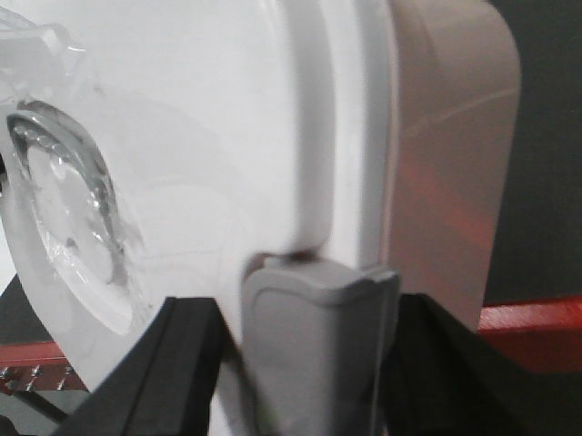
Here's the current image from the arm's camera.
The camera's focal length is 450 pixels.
1. How far is the point at (423, 31) from me, looking through this camera? Use a full sentence.
From the viewpoint of this photo, the point at (423, 31) is 8.7 cm away.
2. By how much does the camera's distance to the point at (125, 97) exceed its distance to the point at (173, 320)? Use a full sentence.
Along the depth axis, the point at (125, 97) lies beyond the point at (173, 320) by 2.1 cm.
3. Is it the case that the point at (116, 292) is closer to the camera than the point at (235, 228)?
No
